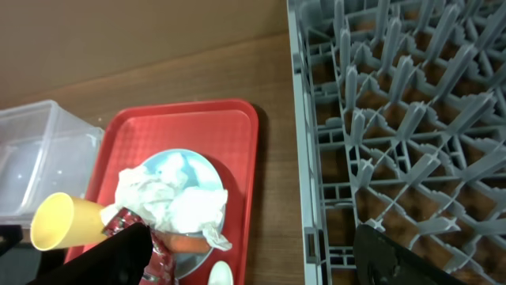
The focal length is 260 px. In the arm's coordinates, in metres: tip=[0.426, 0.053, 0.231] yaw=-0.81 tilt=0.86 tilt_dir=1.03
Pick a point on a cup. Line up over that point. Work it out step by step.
Cup: at (76, 222)
Going straight down, the gripper lands at: (300, 243)
Gap right in the picture ≈ -0.302 m
Gap up in the picture ≈ 0.025 m
Picture right, in the arm's axes = (cos(yaw), sin(yaw)) = (cos(-0.81), sin(-0.81)) = (0.689, -0.724)
Picture up, in the arm's axes = (-sin(yaw), cos(yaw)) = (0.724, 0.689)
Move = gap right · picture right + gap up · picture up = -0.302 · (0.689, -0.724) + 0.025 · (0.724, 0.689) = (-0.190, 0.236) m
Goal = tip + move = (0.426, 0.053) + (-0.190, 0.236) = (0.236, 0.289) m
Distance to move = √((-0.190)² + 0.236²) = 0.303 m
Already lined up (within 0.02 m)? 0.303 ≥ 0.02, so no
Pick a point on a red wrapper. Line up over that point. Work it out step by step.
Red wrapper: at (159, 270)
Going straight down, the gripper lands at: (300, 243)
Gap right in the picture ≈ -0.186 m
Gap up in the picture ≈ -0.030 m
Picture right, in the arm's axes = (cos(yaw), sin(yaw)) = (cos(-0.81), sin(-0.81)) = (0.689, -0.724)
Picture up, in the arm's axes = (-sin(yaw), cos(yaw)) = (0.724, 0.689)
Move = gap right · picture right + gap up · picture up = -0.186 · (0.689, -0.724) + (-0.030) · (0.724, 0.689) = (-0.150, 0.114) m
Goal = tip + move = (0.426, 0.053) + (-0.150, 0.114) = (0.276, 0.167) m
Distance to move = √((-0.150)² + 0.114²) = 0.188 m
Already lined up (within 0.02 m)? 0.188 ≥ 0.02, so no
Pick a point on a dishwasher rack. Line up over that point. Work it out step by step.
Dishwasher rack: at (399, 68)
Going straight down, the gripper lands at: (300, 243)
Gap right in the picture ≈ 0.113 m
Gap up in the picture ≈ 0.169 m
Picture right, in the arm's axes = (cos(yaw), sin(yaw)) = (cos(-0.81), sin(-0.81)) = (0.689, -0.724)
Picture up, in the arm's axes = (-sin(yaw), cos(yaw)) = (0.724, 0.689)
Move = gap right · picture right + gap up · picture up = 0.113 · (0.689, -0.724) + 0.169 · (0.724, 0.689) = (0.200, 0.035) m
Goal = tip + move = (0.426, 0.053) + (0.200, 0.035) = (0.626, 0.088) m
Distance to move = √(0.200² + 0.035²) = 0.203 m
Already lined up (within 0.02 m)? 0.203 ≥ 0.02, so no
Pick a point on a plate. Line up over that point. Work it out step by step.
Plate: at (201, 172)
Going straight down, the gripper lands at: (300, 243)
Gap right in the picture ≈ -0.152 m
Gap up in the picture ≈ 0.100 m
Picture right, in the arm's axes = (cos(yaw), sin(yaw)) = (cos(-0.81), sin(-0.81)) = (0.689, -0.724)
Picture up, in the arm's axes = (-sin(yaw), cos(yaw)) = (0.724, 0.689)
Move = gap right · picture right + gap up · picture up = -0.152 · (0.689, -0.724) + 0.100 · (0.724, 0.689) = (-0.032, 0.179) m
Goal = tip + move = (0.426, 0.053) + (-0.032, 0.179) = (0.394, 0.232) m
Distance to move = √((-0.032)² + 0.179²) = 0.182 m
Already lined up (within 0.02 m)? 0.182 ≥ 0.02, so no
